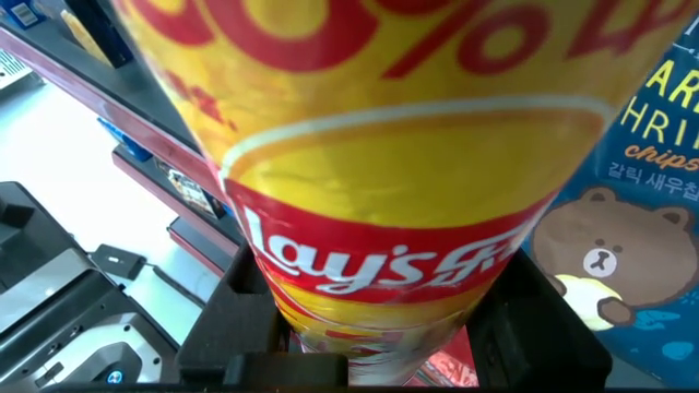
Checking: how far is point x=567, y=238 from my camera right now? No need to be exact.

20 cm

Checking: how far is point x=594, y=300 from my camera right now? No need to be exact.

20 cm

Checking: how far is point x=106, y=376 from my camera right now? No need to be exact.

40 cm

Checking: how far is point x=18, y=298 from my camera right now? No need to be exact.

40 cm

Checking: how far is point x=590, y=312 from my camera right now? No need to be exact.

21 cm

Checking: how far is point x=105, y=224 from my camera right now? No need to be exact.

154 cm

